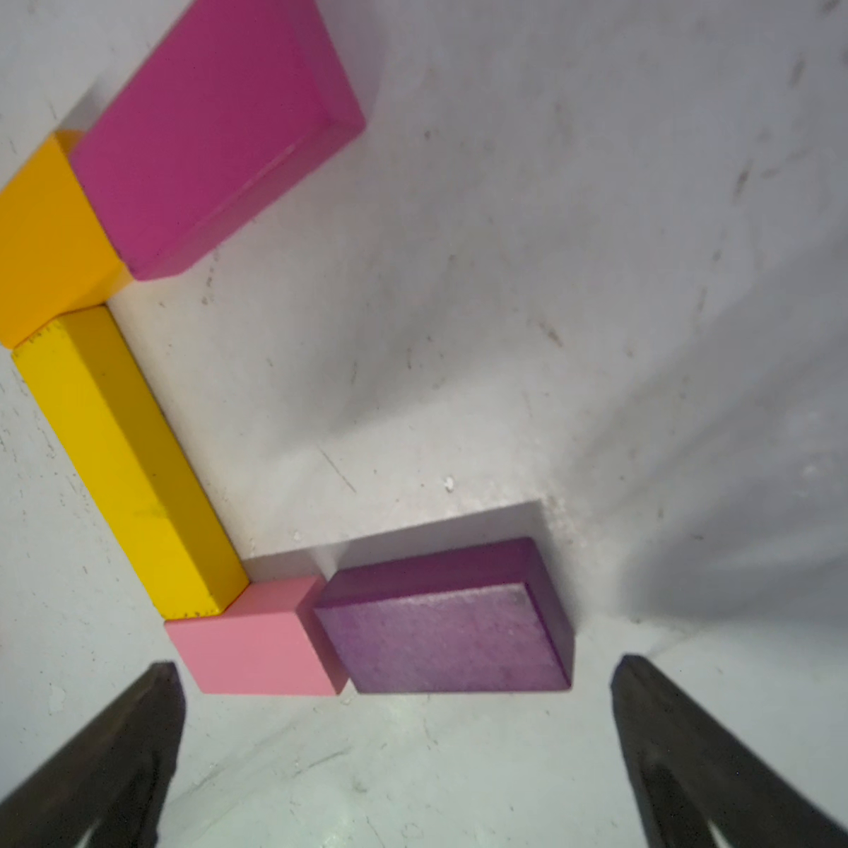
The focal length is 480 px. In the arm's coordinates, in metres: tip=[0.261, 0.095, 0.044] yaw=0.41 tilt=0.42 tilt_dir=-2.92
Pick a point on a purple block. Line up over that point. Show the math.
Purple block: pixel (441, 622)
Going straight down, the gripper lands at: (429, 616)
Gap right in the picture ≈ 0.003 m
Gap up in the picture ≈ 0.000 m
Picture right, in the arm's axes = (cos(yaw), sin(yaw)) = (cos(0.41), sin(0.41)) = (0.917, 0.399)
Picture up, in the arm's axes = (-sin(yaw), cos(yaw)) = (-0.399, 0.917)
Move = gap right × picture right + gap up × picture up = 0.003 × (0.917, 0.399) + 0.000 × (-0.399, 0.917) = (0.003, 0.001) m
New position = tip + move = (0.261, 0.095) + (0.003, 0.001) = (0.264, 0.096) m
Distance to move = √(0.003² + 0.001²) = 0.003 m
Lined up before the move (within 0.02 m)? 0.003 < 0.02, so yes
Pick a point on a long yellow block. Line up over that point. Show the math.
Long yellow block: pixel (73, 360)
Going straight down, the gripper lands at: (429, 616)
Gap right in the picture ≈ -0.101 m
Gap up in the picture ≈ 0.047 m
Picture right, in the arm's axes = (cos(yaw), sin(yaw)) = (cos(0.41), sin(0.41)) = (0.917, 0.399)
Picture up, in the arm's axes = (-sin(yaw), cos(yaw)) = (-0.399, 0.917)
Move = gap right × picture right + gap up × picture up = -0.101 × (0.917, 0.399) + 0.047 × (-0.399, 0.917) = (-0.111, 0.003) m
New position = tip + move = (0.261, 0.095) + (-0.111, 0.003) = (0.150, 0.098) m
Distance to move = √((-0.111)² + 0.003²) = 0.111 m
Lined up before the move (within 0.02 m)? 0.111 ≥ 0.02, so no
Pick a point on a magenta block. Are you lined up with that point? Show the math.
Magenta block: pixel (234, 110)
Going straight down, the gripper lands at: (429, 616)
Gap right in the picture ≈ -0.039 m
Gap up in the picture ≈ 0.098 m
Picture right, in the arm's axes = (cos(yaw), sin(yaw)) = (cos(0.41), sin(0.41)) = (0.917, 0.399)
Picture up, in the arm's axes = (-sin(yaw), cos(yaw)) = (-0.399, 0.917)
Move = gap right × picture right + gap up × picture up = -0.039 × (0.917, 0.399) + 0.098 × (-0.399, 0.917) = (-0.075, 0.074) m
New position = tip + move = (0.261, 0.095) + (-0.075, 0.074) = (0.186, 0.169) m
Distance to move = √((-0.075)² + 0.074²) = 0.105 m
Lined up (within 0.02 m)? 0.105 ≥ 0.02, so no
